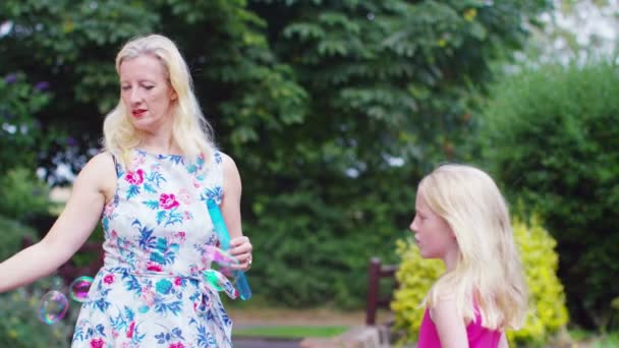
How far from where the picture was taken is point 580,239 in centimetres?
757

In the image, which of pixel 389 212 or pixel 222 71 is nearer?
pixel 222 71

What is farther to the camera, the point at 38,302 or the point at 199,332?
the point at 38,302

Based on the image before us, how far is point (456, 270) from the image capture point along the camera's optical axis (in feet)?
7.61

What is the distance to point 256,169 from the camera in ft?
36.0

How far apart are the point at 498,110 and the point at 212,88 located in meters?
2.90

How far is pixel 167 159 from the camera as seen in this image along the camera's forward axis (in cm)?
264

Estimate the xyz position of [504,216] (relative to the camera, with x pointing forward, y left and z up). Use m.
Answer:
(2.39, -0.55, -0.12)

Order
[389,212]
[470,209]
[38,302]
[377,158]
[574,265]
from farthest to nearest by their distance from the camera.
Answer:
[389,212]
[377,158]
[574,265]
[38,302]
[470,209]

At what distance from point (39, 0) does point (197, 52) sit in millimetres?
1541

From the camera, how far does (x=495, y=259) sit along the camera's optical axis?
233 centimetres

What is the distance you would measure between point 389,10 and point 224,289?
20.6 ft

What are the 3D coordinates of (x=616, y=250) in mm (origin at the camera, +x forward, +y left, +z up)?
(7367, -2683, -672)

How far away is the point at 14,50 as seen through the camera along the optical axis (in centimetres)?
832

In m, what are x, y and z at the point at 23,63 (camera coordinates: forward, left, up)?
(8.48, 2.87, 1.11)

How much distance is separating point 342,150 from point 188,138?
905 cm

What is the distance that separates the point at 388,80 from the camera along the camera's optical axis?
8375mm

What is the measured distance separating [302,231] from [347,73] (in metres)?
5.72

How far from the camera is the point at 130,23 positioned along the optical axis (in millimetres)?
7469

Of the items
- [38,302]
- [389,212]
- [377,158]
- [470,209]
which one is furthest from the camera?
[389,212]

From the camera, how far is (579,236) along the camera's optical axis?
24.7 ft

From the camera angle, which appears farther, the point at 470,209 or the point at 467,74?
the point at 467,74

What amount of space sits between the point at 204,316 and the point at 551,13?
7.25 metres
